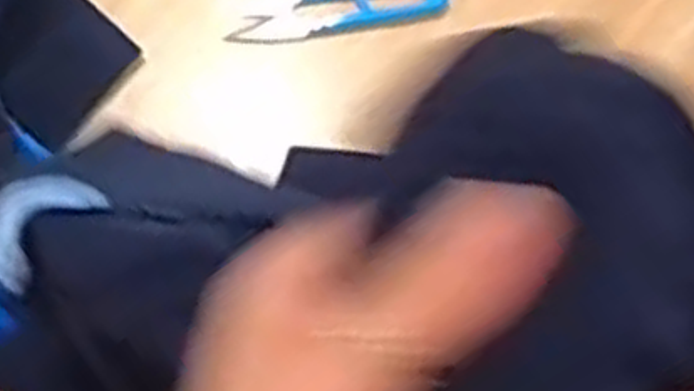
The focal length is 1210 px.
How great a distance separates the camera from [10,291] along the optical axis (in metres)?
0.413

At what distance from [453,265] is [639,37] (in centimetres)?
44.9

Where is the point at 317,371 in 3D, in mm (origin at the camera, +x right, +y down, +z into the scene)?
(-6, 34, 235)

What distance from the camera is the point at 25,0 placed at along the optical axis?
2.087 ft

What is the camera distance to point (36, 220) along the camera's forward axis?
15.37 inches

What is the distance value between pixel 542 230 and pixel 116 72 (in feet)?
1.397

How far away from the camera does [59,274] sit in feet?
1.263

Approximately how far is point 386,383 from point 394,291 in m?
0.018

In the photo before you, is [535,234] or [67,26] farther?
[67,26]

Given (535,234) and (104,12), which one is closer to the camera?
(535,234)

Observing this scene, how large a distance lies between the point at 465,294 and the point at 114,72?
0.422m

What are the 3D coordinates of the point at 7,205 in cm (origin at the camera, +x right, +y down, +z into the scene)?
(-11.6, 0.3, 40.7)

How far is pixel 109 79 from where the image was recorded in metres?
0.621

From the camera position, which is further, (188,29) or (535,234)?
(188,29)

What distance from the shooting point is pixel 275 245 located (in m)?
0.254

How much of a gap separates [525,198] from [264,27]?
16.69 inches

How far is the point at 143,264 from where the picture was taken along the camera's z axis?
1.276ft

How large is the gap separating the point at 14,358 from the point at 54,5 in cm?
27.7

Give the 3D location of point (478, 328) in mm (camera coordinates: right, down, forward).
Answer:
(25, 25, 230)

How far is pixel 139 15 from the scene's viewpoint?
635 millimetres

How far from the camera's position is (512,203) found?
0.762ft
